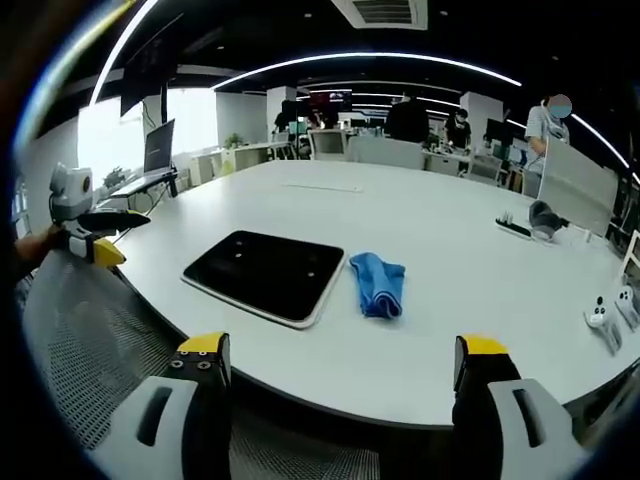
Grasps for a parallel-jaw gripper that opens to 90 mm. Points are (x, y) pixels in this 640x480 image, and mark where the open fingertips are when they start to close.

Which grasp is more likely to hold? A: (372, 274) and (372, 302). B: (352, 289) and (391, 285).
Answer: B

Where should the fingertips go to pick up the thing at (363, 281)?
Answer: [[349, 294], [395, 283]]

